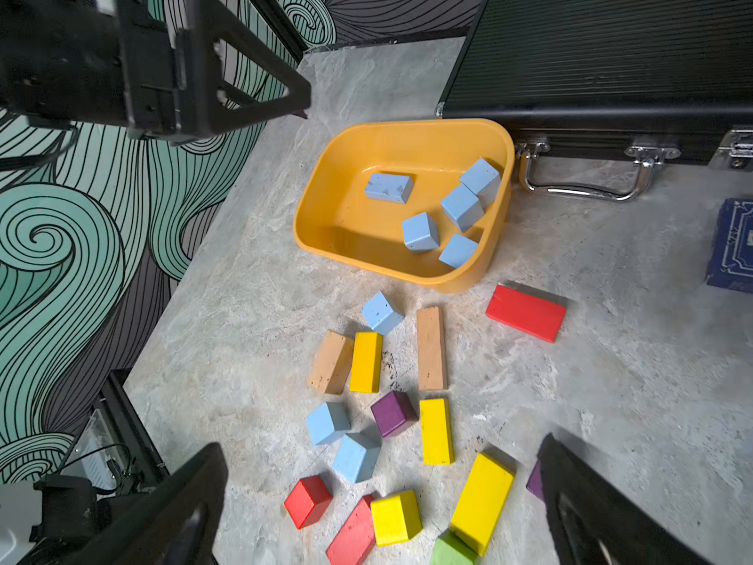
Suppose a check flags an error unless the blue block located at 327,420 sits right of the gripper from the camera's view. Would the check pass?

no

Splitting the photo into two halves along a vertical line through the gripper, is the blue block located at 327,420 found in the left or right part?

left

